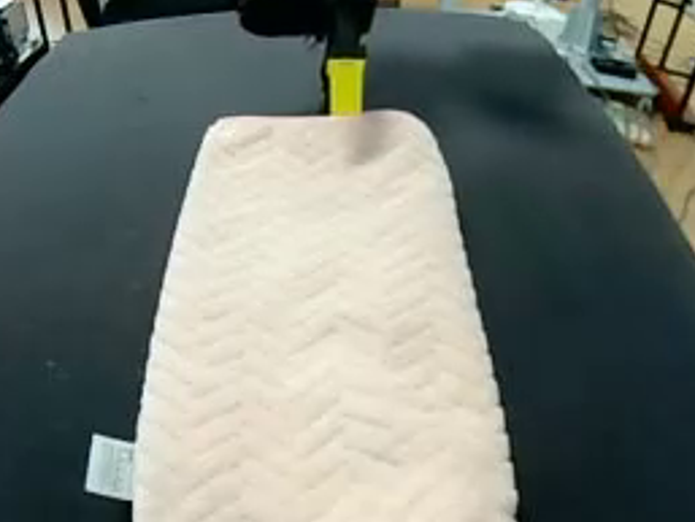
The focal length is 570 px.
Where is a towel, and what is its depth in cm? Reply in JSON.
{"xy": [325, 471], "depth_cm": 24.1}
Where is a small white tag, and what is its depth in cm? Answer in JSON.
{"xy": [109, 458], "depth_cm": 25.5}
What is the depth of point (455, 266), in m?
0.331
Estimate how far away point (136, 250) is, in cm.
37.3
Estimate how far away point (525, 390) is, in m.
0.327
